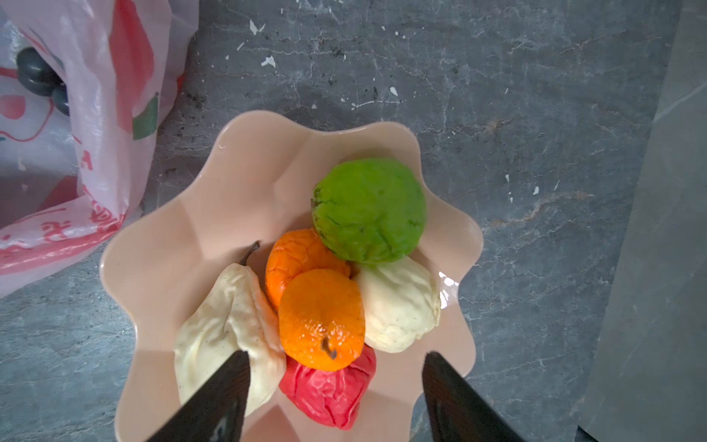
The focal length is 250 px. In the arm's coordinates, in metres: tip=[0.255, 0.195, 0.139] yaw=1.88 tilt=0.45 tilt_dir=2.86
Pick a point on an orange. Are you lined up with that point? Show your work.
Orange: at (322, 321)
Where the gripper would land: (316, 315)
Offset right in the picture ≈ 0.002 m
Offset up in the picture ≈ -0.003 m
Picture right, in the arm's axes = (cos(yaw), sin(yaw)) = (cos(1.88), sin(1.88)) = (-0.304, 0.953)
Picture up, in the arm's axes = (-sin(yaw), cos(yaw)) = (-0.953, -0.304)
Move = offset right · picture right + offset up · picture up = 0.002 · (-0.304, 0.953) + (-0.003) · (-0.953, -0.304) = (0.002, 0.003) m
New position = tip + move = (0.255, 0.195) + (0.002, 0.003) = (0.257, 0.198) m
Distance to move = √(0.002² + 0.003²) = 0.004 m
Lined up (within 0.02 m)? 0.004 < 0.02, so yes
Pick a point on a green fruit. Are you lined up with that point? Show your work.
Green fruit: at (369, 207)
Where the gripper would land: (316, 315)
Offset right in the picture ≈ 0.029 m
Offset up in the picture ≈ 0.054 m
Picture right, in the arm's axes = (cos(yaw), sin(yaw)) = (cos(1.88), sin(1.88)) = (-0.304, 0.953)
Picture up, in the arm's axes = (-sin(yaw), cos(yaw)) = (-0.953, -0.304)
Move = offset right · picture right + offset up · picture up = 0.029 · (-0.304, 0.953) + 0.054 · (-0.953, -0.304) = (-0.060, 0.011) m
New position = tip + move = (0.255, 0.195) + (-0.060, 0.011) = (0.195, 0.206) m
Distance to move = √((-0.060)² + 0.011²) = 0.061 m
Lined up (within 0.02 m)? 0.061 ≥ 0.02, so no
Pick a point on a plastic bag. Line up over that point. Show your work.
Plastic bag: at (99, 161)
Where the gripper would land: (316, 315)
Offset right in the picture ≈ -0.094 m
Offset up in the picture ≈ 0.073 m
Picture right, in the arm's axes = (cos(yaw), sin(yaw)) = (cos(1.88), sin(1.88)) = (-0.304, 0.953)
Picture up, in the arm's axes = (-sin(yaw), cos(yaw)) = (-0.953, -0.304)
Move = offset right · picture right + offset up · picture up = -0.094 · (-0.304, 0.953) + 0.073 · (-0.953, -0.304) = (-0.041, -0.112) m
New position = tip + move = (0.255, 0.195) + (-0.041, -0.112) = (0.214, 0.083) m
Distance to move = √((-0.041)² + (-0.112)²) = 0.119 m
Lined up before the move (within 0.02 m)? 0.119 ≥ 0.02, so no
